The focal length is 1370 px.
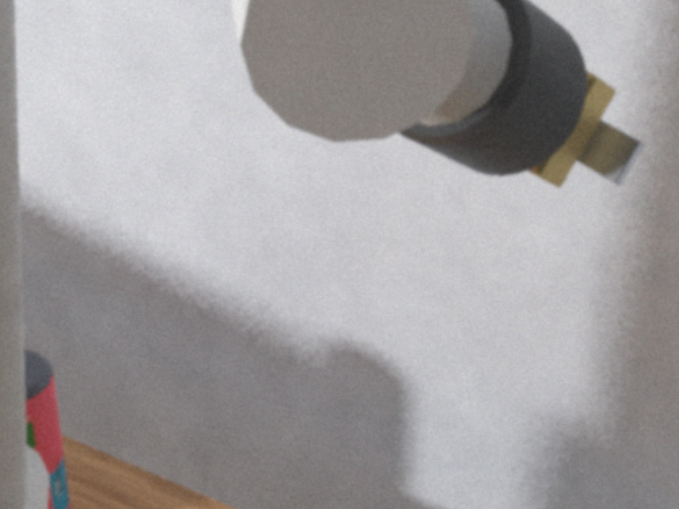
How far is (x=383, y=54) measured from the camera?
422mm

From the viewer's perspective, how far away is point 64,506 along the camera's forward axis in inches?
34.49

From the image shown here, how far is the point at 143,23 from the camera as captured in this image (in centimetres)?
95.9

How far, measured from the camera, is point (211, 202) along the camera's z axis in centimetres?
100.6

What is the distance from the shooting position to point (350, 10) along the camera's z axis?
41.3 centimetres

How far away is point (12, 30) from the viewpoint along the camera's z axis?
1.817 feet

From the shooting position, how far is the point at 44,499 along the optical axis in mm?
715
